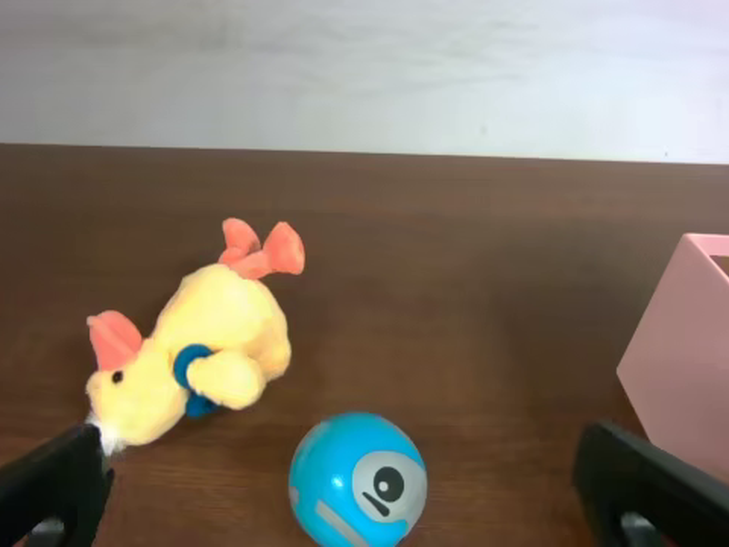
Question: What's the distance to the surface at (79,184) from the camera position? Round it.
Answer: 51 cm

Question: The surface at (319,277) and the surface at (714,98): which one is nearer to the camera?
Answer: the surface at (319,277)

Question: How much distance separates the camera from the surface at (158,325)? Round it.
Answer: 26 cm

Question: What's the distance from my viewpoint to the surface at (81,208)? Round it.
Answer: 46 cm

